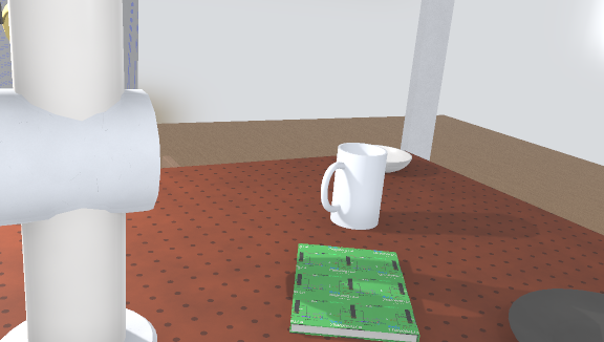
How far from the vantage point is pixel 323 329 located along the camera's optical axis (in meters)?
0.567

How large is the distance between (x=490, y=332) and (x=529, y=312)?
56 mm

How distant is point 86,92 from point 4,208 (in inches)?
3.58

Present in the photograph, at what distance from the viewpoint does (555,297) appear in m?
0.653

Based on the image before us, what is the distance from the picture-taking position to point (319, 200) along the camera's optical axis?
0.938 metres

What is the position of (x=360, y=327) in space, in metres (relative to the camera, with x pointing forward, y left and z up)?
(0.566, -0.059, -0.157)

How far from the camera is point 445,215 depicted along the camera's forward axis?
92.3 centimetres

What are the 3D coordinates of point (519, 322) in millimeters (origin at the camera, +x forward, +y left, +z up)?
(592, -231, -161)

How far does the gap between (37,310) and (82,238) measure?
6.9 cm

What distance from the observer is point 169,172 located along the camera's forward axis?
101.1 cm

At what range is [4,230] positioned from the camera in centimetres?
73.5

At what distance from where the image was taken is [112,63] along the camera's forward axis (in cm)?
39.8

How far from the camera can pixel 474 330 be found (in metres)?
0.597

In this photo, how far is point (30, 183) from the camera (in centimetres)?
37.0

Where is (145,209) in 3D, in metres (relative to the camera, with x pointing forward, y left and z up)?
(0.431, 0.119, -0.029)
